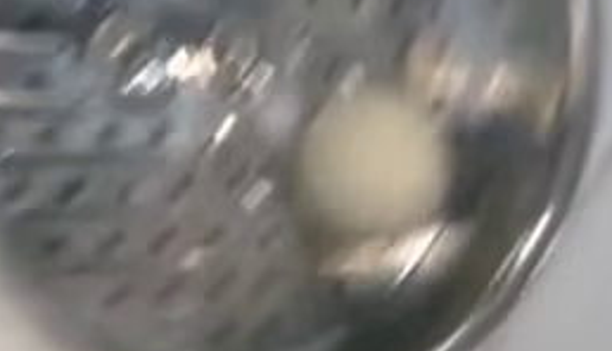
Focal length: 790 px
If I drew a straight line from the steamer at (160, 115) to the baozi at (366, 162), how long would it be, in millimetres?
102 millimetres
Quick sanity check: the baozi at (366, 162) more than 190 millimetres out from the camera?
Yes
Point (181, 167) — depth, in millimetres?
350 millimetres
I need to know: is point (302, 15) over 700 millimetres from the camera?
No
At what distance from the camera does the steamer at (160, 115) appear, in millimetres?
346 millimetres
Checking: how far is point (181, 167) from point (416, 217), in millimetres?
112 millimetres
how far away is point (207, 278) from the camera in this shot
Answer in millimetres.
349 millimetres
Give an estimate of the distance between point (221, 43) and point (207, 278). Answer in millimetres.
106 millimetres
